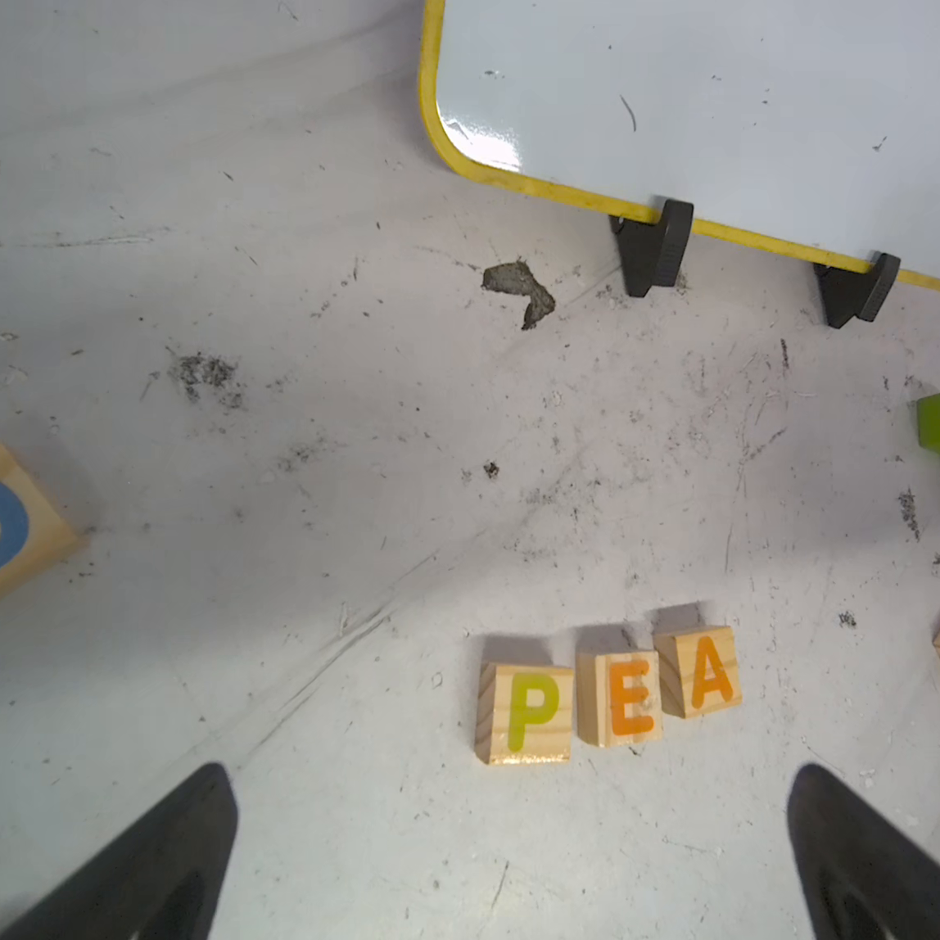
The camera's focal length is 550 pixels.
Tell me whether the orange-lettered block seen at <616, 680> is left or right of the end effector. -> Right
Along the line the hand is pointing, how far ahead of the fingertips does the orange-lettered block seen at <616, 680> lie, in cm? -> 8.7 centimeters
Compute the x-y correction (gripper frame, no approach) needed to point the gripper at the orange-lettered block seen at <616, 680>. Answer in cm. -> Right: 3.6 centimeters and down: 6.3 centimeters
